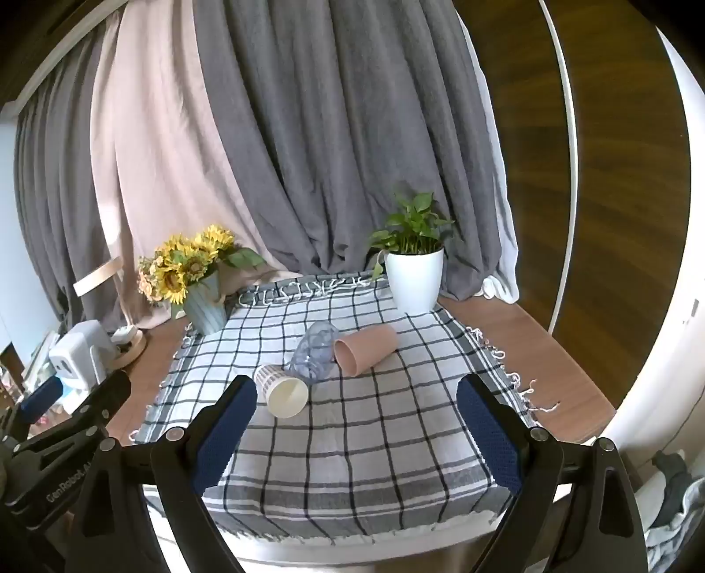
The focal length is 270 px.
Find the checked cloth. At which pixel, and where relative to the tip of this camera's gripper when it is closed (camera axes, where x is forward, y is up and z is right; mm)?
[352,440], offset (239, -168, -5)

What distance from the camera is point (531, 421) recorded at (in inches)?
13.03

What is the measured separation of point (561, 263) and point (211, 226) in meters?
0.857

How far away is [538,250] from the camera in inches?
19.90

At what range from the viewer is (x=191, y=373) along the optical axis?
531mm

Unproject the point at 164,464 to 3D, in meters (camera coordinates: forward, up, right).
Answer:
(0.052, -0.045, -0.054)

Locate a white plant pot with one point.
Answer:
(414, 280)

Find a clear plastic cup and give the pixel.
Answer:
(315, 352)

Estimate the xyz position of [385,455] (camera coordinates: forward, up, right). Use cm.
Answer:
(33.8, -21.3, 4.2)

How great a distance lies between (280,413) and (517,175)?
0.705m

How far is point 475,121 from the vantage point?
1.522 ft

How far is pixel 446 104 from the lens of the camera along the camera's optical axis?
45.1 centimetres

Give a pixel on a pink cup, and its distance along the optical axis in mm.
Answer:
(363, 347), 469 mm

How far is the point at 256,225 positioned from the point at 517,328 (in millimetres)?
763

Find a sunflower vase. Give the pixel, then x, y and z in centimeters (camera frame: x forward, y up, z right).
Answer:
(204,308), at (63.6, -1.4, -39.6)

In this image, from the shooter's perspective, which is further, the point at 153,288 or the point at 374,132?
the point at 374,132

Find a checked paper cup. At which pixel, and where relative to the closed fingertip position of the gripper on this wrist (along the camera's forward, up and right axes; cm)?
[282, 389], offset (27.2, -9.9, -11.6)

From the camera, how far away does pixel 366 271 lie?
791 mm

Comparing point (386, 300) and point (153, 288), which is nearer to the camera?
point (153, 288)

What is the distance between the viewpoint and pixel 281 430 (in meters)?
0.395

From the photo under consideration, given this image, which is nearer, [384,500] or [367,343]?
[384,500]

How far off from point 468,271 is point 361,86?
1.829 ft

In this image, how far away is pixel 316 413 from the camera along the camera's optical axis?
42.3 centimetres
